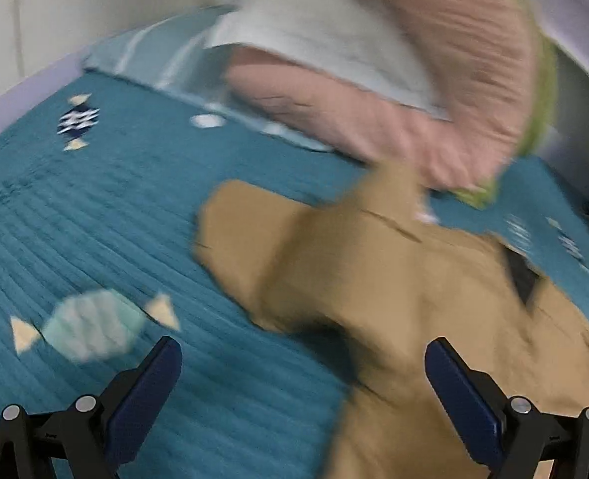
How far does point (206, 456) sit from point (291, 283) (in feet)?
0.499

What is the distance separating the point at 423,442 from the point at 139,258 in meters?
0.304

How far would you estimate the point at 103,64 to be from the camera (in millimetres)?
414

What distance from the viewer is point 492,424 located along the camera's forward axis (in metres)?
0.058

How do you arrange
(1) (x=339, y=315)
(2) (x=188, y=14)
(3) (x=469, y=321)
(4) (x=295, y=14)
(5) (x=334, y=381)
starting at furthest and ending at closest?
(2) (x=188, y=14) → (4) (x=295, y=14) → (3) (x=469, y=321) → (5) (x=334, y=381) → (1) (x=339, y=315)

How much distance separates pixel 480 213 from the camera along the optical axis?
469mm

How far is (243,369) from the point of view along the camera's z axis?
0.232 meters

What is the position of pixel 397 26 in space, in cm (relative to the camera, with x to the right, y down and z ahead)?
(14.7, -31.6, 35.0)

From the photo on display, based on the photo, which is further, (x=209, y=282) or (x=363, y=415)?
(x=209, y=282)

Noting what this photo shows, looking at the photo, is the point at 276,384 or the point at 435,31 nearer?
the point at 276,384

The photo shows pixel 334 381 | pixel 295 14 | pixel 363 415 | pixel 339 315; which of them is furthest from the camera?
pixel 295 14

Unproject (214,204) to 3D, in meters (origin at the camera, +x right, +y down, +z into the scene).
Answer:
(-0.081, -0.036, 0.302)

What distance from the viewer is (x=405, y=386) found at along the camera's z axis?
0.218 metres

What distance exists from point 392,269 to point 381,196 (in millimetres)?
61

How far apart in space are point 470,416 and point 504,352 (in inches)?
11.57

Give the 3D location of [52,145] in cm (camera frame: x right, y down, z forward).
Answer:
(-34.1, -13.7, 31.4)

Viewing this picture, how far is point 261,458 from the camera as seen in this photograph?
18.9 centimetres

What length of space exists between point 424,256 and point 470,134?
7.71 inches

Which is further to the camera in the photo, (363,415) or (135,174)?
(135,174)

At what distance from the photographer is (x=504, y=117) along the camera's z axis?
1.075 feet

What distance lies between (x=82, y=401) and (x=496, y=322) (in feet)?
1.305

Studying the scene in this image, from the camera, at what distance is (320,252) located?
0.731ft

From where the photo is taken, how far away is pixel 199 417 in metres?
0.198
